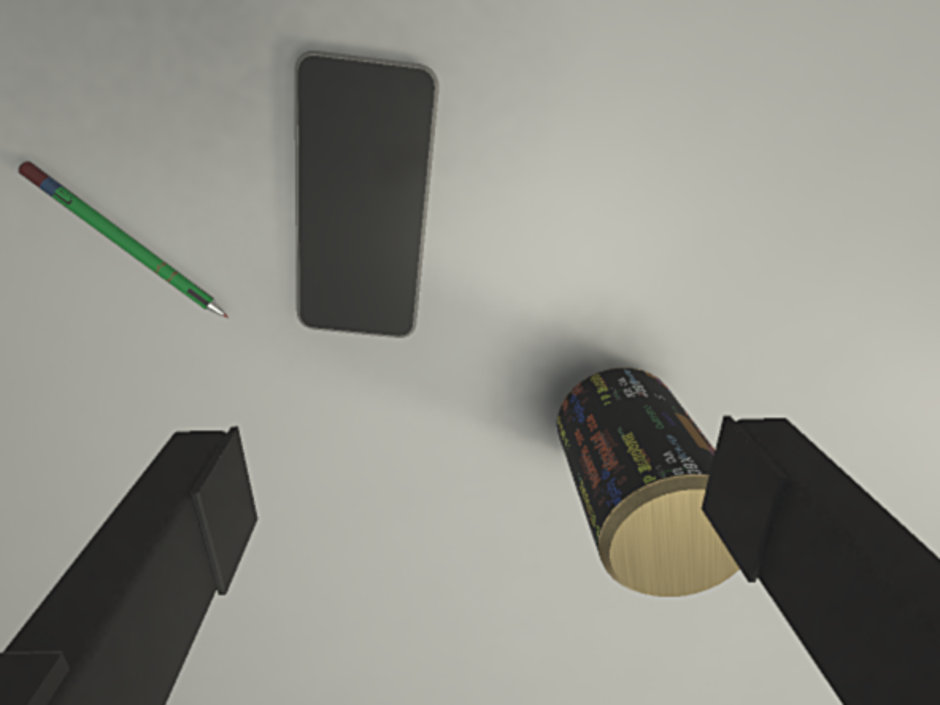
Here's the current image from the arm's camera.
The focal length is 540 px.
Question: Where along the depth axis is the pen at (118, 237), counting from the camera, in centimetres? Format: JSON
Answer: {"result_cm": 28.5}

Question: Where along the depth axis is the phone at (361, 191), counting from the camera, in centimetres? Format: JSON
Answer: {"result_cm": 27.5}

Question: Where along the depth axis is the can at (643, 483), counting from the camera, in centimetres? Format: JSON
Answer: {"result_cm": 23.8}

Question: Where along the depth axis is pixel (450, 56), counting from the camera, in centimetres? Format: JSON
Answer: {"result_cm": 25.6}

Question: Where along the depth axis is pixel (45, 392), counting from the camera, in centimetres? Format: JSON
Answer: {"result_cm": 33.5}

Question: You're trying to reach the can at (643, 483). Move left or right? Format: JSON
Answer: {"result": "right"}

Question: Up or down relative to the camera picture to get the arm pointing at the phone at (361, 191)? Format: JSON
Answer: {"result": "up"}

